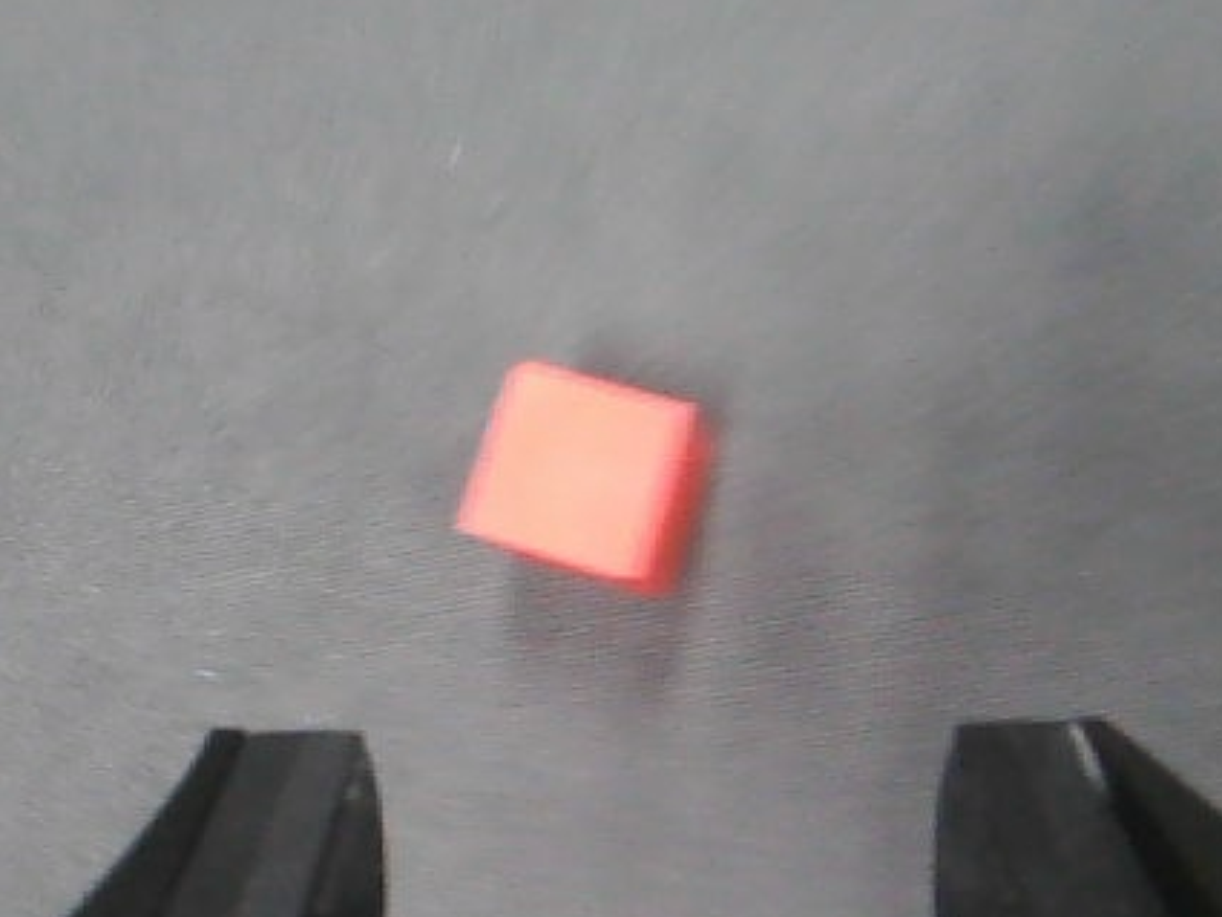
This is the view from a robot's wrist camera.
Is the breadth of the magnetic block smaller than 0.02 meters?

no

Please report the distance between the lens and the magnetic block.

Its depth is about 0.263 meters.

